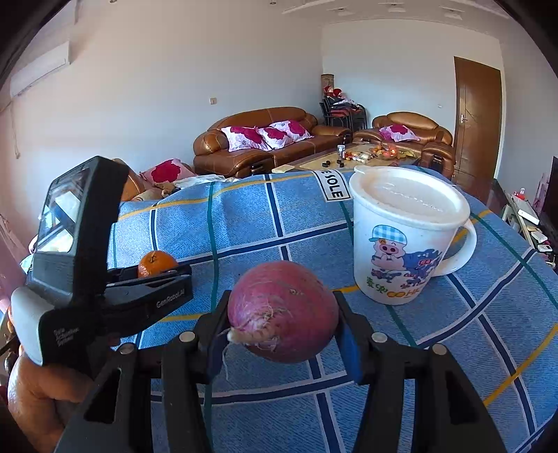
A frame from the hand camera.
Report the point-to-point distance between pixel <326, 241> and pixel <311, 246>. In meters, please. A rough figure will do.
0.02 meters.
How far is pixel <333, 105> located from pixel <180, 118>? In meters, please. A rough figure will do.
2.52 meters.
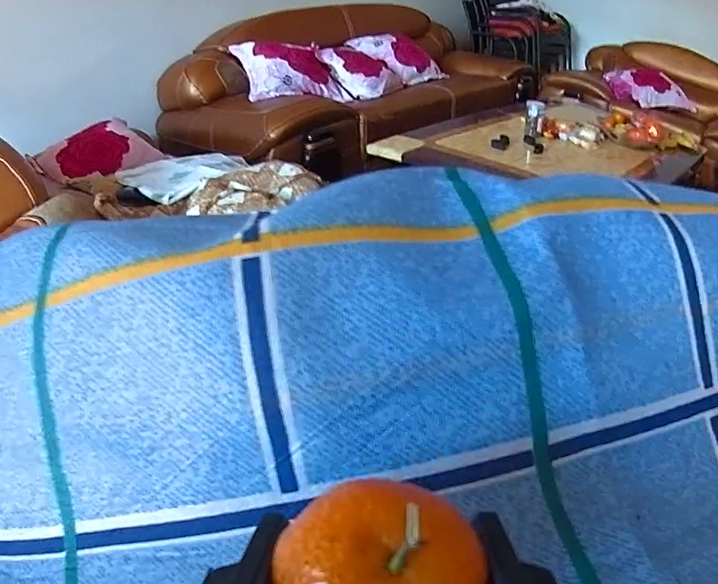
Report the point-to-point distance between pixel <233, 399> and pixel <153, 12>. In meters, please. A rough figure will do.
2.56 meters.
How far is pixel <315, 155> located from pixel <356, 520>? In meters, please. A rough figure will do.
1.88 meters.
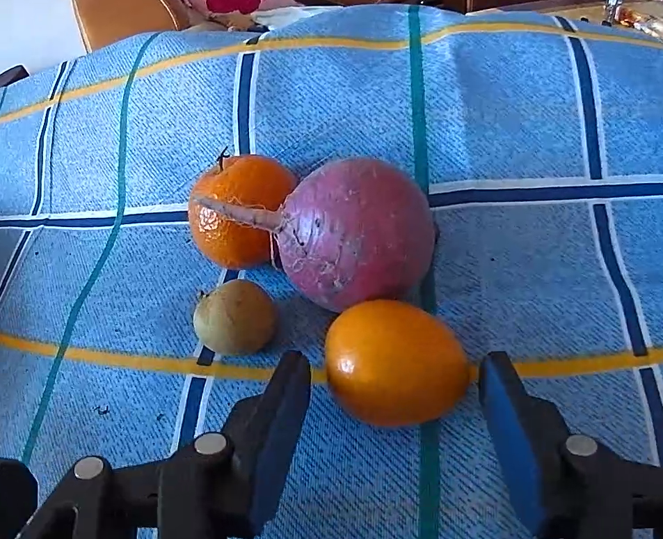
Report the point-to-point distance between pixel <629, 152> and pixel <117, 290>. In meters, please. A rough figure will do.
0.24 meters.
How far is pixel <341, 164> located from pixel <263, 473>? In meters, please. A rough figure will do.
0.09 meters.
